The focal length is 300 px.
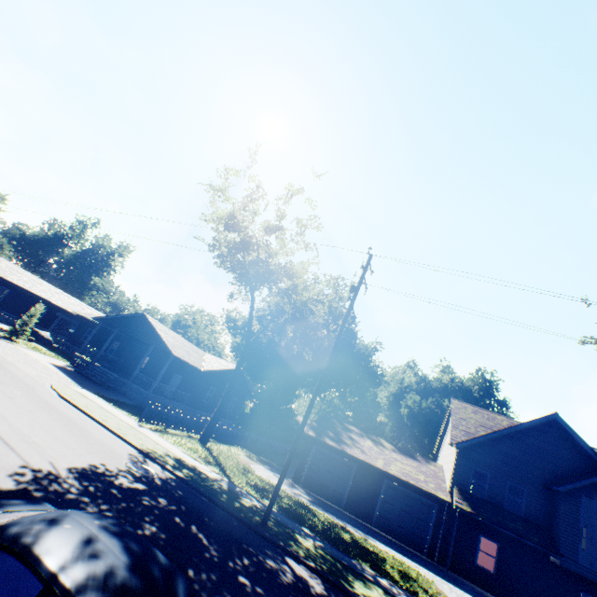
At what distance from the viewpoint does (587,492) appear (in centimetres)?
1714

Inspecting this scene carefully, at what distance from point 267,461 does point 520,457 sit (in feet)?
62.2

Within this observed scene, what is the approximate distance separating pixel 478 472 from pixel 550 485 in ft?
38.3

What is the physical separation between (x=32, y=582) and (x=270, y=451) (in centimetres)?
3522

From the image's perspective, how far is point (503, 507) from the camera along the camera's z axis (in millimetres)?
18578

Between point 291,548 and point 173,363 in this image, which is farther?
point 173,363

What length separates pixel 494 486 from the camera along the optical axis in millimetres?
19219

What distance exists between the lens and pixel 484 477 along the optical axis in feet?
89.7

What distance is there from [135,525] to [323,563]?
20.5 ft

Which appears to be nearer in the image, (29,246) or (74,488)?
(74,488)

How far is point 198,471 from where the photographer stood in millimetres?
13102

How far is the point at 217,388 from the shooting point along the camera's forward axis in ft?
104

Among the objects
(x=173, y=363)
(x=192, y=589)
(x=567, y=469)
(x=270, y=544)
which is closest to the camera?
(x=192, y=589)

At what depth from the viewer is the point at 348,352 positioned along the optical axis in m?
54.5

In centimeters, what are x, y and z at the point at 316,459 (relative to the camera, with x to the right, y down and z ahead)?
(139, 1226, 2275)

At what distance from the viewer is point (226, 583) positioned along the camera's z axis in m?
6.43

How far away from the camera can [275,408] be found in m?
50.7

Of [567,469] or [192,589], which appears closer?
[192,589]

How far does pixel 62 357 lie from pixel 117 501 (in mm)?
28820

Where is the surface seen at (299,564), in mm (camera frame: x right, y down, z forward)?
(43, 8106, 9086)

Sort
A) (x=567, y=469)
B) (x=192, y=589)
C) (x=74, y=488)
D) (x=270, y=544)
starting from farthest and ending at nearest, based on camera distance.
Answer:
(x=567, y=469) → (x=270, y=544) → (x=74, y=488) → (x=192, y=589)

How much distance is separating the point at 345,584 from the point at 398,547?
11533mm

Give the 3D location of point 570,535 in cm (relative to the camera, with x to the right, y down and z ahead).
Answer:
(1502, 1311, 1648)
